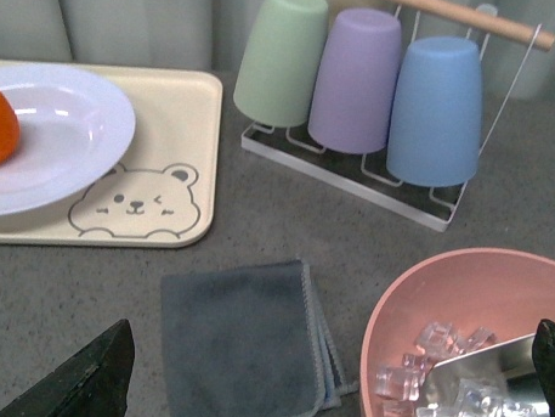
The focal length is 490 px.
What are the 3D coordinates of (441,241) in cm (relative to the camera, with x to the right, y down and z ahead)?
(15.4, 3.1, 45.2)

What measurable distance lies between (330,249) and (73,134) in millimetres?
295

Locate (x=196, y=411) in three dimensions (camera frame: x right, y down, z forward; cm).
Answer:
(-5.4, 13.4, 31.6)

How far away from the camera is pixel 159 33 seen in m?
0.594

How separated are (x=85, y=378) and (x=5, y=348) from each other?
0.321 m

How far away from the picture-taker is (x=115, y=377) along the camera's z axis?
90 millimetres

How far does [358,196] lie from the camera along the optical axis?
0.486 meters

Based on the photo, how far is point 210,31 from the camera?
611 millimetres

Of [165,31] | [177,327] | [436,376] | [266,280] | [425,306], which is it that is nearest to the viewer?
[436,376]

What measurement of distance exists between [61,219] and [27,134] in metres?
0.135

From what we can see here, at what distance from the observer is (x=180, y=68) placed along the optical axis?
2.081 feet

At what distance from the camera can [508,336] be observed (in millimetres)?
342

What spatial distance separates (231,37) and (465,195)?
1.151 ft

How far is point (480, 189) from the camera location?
1.673 ft

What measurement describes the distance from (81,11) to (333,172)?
14.17 inches

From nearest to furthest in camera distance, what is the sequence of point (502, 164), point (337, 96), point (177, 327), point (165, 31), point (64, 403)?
point (64, 403), point (177, 327), point (337, 96), point (502, 164), point (165, 31)

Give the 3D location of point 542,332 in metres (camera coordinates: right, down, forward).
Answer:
(0.055, 0.026, 0.098)

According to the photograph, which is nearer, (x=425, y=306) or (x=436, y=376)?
(x=436, y=376)

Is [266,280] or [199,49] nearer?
[266,280]

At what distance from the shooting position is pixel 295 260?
1.302 ft

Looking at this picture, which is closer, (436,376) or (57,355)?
(436,376)

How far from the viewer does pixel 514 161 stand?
21.67 inches

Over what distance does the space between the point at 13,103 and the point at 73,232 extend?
0.653 ft
